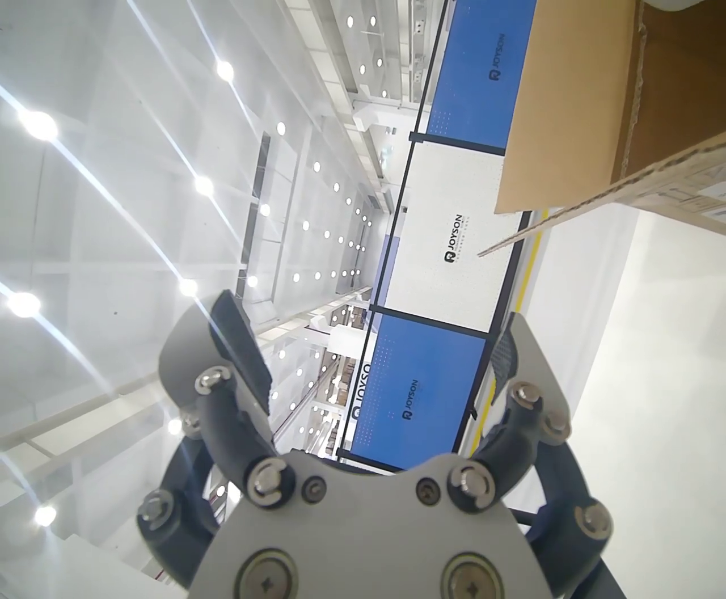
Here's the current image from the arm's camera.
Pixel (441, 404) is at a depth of 2.40 m.
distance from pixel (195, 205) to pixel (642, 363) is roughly 8.50 m
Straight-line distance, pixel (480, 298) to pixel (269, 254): 9.35 m.
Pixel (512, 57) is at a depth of 2.00 m.
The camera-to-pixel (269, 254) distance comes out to 10.14 m.
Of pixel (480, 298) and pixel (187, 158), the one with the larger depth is pixel (187, 158).
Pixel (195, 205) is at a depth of 6.81 m.
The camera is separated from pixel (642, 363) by 0.31 m.
